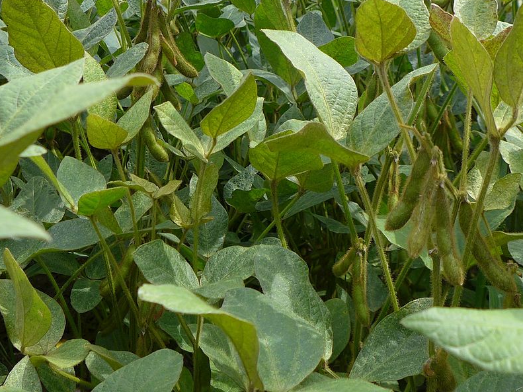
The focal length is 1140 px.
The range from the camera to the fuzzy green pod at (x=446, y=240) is 22.0 inches.
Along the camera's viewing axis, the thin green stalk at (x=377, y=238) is 24.9 inches out.
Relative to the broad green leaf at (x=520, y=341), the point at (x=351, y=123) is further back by 8.4 inches.
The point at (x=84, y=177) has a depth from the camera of 26.1 inches.
